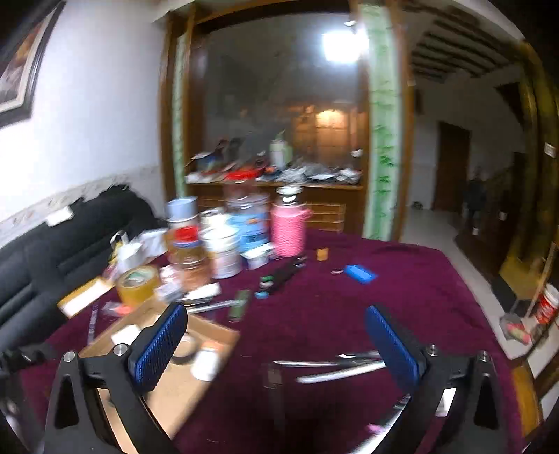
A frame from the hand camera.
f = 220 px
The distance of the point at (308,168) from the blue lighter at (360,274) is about 38 inches.
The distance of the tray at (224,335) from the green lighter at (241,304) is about 4 inches.
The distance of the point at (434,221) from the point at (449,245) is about 45 inches.
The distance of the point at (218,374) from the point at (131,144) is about 70 inches.
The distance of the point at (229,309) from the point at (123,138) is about 65 inches.
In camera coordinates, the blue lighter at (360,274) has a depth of 18 inches.
